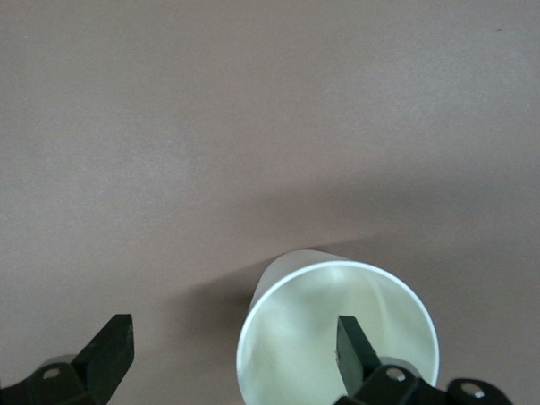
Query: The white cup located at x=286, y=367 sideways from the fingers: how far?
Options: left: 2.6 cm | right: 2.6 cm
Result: right: 2.6 cm
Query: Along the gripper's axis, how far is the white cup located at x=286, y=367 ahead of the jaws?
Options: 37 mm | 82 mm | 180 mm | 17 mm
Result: 17 mm
